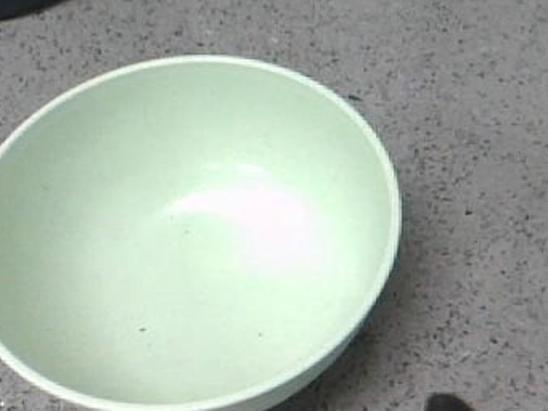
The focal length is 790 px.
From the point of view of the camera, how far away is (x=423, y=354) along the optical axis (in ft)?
0.89

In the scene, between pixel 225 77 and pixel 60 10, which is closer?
pixel 225 77

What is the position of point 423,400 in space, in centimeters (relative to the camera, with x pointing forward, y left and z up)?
(26.0, -4.9, -6.4)

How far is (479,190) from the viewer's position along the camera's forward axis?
0.31m

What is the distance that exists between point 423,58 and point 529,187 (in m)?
0.08

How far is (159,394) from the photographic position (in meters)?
0.26

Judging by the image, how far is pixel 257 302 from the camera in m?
0.29

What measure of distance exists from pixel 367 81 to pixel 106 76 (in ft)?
0.40

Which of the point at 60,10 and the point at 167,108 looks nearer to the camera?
the point at 167,108

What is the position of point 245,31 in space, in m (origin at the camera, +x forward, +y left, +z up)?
(0.378, 0.014, 0.082)

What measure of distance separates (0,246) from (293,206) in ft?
0.35

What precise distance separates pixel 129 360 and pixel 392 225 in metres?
0.10

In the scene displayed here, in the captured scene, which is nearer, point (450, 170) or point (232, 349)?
point (232, 349)

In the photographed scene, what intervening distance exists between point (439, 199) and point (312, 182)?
2.21 inches

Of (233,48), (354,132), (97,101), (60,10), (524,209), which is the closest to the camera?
(354,132)

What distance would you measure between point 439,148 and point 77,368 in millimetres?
169

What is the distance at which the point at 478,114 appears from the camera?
13.24 inches

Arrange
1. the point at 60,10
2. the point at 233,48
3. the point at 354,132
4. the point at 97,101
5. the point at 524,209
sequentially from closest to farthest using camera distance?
the point at 354,132 → the point at 97,101 → the point at 524,209 → the point at 233,48 → the point at 60,10

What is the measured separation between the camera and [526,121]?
1.090ft

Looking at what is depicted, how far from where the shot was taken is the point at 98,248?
293 millimetres

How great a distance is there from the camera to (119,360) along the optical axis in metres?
0.27

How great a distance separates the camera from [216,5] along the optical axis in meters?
0.39

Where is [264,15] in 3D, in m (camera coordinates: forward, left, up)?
(0.384, 0.005, 0.091)
